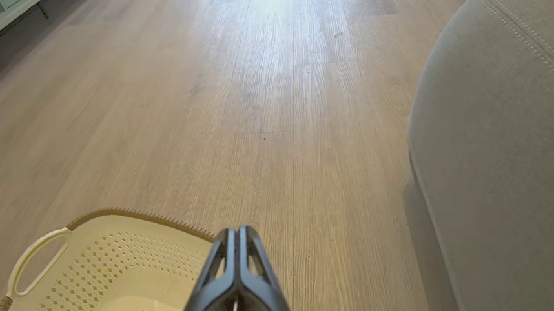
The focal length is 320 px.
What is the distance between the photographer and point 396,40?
3.551ft

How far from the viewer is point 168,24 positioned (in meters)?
1.40

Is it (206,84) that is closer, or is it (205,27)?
(206,84)

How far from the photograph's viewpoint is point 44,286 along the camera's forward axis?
0.40 m

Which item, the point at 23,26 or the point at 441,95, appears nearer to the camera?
the point at 441,95

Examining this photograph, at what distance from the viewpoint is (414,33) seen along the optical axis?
110.5 cm

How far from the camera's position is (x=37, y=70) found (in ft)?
4.02

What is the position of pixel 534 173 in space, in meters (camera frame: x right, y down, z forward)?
(0.196, 0.015, 0.268)

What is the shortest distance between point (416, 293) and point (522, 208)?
284 mm

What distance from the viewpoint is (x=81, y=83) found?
1104 mm

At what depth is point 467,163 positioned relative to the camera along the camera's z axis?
36.0 centimetres

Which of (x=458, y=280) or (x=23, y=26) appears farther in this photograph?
(x=23, y=26)

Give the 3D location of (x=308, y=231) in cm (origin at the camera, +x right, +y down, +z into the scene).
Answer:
(5.7, 14.1, 59.5)

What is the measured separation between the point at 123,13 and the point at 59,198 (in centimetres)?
121.1

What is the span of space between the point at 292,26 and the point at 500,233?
1.09 m

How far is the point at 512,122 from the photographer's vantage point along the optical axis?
0.30 meters

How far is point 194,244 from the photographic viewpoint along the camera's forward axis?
45.2 cm

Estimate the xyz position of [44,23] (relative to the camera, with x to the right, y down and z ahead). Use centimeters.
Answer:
(-125.0, -71.8, 163.0)

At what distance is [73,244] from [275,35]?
1.00 m

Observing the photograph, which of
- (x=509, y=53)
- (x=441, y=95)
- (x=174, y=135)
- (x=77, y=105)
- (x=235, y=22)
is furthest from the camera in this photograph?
(x=235, y=22)

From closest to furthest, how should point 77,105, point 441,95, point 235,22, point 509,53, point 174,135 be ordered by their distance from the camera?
1. point 509,53
2. point 441,95
3. point 174,135
4. point 77,105
5. point 235,22

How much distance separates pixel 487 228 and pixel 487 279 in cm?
4.7

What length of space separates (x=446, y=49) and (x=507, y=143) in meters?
0.18
